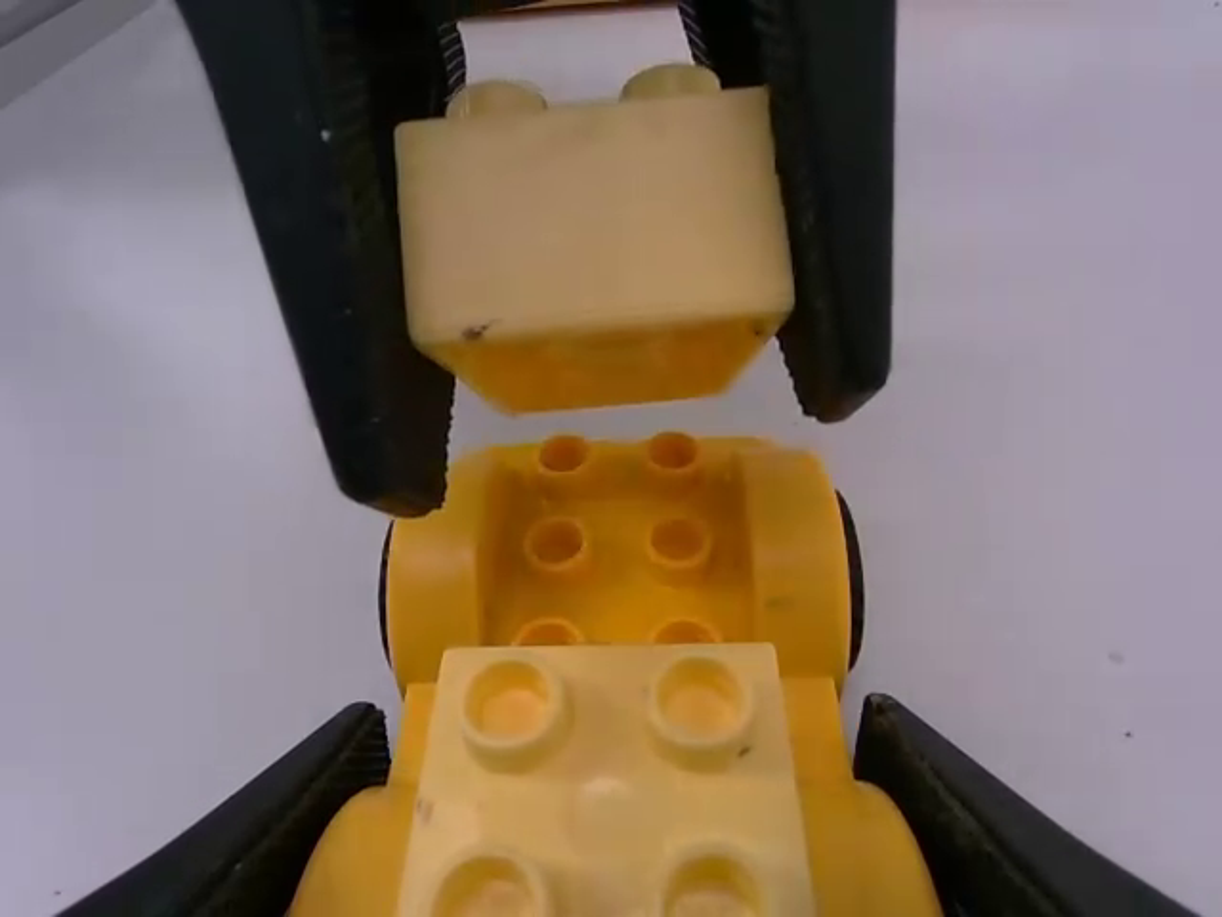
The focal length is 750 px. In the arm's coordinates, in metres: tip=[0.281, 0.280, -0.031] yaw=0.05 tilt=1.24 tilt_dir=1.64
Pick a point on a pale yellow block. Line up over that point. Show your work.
Pale yellow block: at (602, 791)
Going straight down, the gripper lands at: (618, 742)
Error right in the image: about 0.000 m
Error up in the image: about -0.017 m
Image right, in the arm's axes = (cos(yaw), sin(yaw)) = (cos(0.05), sin(0.05)) = (0.999, 0.050)
Image up, in the arm's axes = (-sin(yaw), cos(yaw)) = (-0.050, 0.999)
Move = error right * image right + error up * image up = 0.000 * (0.999, 0.050) + (-0.017) * (-0.050, 0.999) = (0.001, -0.017) m
Goal = tip + move = (0.281, 0.280) + (0.001, -0.017) = (0.282, 0.263) m
Length of the move = sqrt(0.001^2 + (-0.017)^2) = 0.017 m
Lined up already (within 0.02 m)? 0.017 < 0.02, so yes
